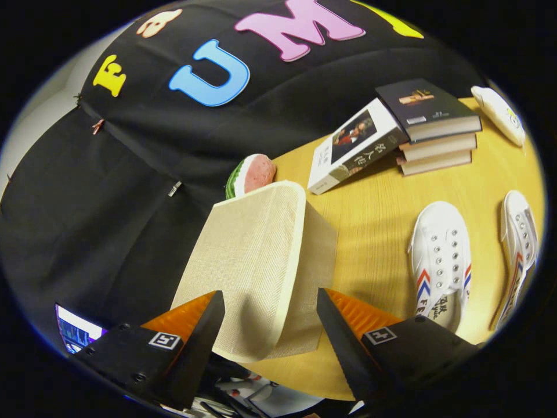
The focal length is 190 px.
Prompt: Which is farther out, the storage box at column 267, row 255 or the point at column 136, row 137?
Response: the point at column 136, row 137

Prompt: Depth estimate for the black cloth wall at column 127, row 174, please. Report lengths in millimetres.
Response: around 875 millimetres

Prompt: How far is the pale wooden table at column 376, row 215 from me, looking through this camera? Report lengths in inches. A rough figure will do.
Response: around 13 inches

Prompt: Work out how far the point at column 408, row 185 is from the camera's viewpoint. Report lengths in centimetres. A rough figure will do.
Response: around 31 centimetres

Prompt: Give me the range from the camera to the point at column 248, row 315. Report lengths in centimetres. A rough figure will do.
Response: around 16 centimetres

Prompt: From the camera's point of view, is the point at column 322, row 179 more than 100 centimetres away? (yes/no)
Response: no

